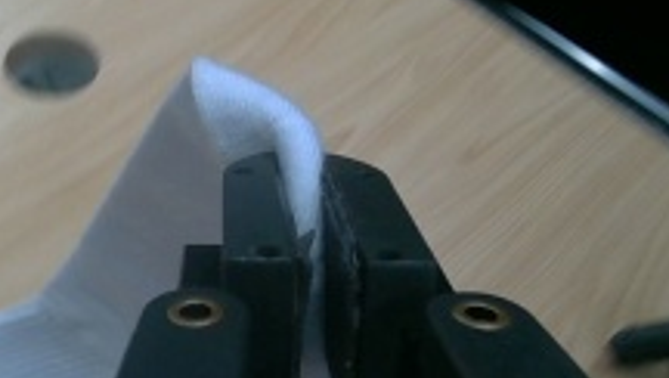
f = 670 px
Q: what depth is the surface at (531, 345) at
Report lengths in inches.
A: Close to 2.9 inches.
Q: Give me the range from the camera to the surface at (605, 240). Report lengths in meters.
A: Depth: 0.373 meters.
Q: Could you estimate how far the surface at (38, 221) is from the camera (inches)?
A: The depth is 11.4 inches.
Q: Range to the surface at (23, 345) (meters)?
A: Roughly 0.254 meters from the viewpoint.
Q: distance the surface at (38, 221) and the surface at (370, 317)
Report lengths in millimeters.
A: Straight line: 247 millimeters.
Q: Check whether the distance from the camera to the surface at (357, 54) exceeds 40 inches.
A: no
